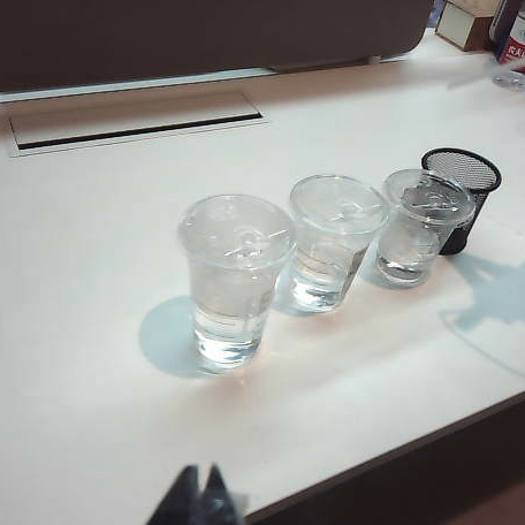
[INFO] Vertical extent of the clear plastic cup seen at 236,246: 15.2 centimetres
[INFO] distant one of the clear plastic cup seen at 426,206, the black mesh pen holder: The black mesh pen holder
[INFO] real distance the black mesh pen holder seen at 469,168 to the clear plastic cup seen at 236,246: 36.3 centimetres
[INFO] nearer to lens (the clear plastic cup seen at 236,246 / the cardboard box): The clear plastic cup
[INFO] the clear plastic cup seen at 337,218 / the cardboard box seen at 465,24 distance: 91.9 centimetres
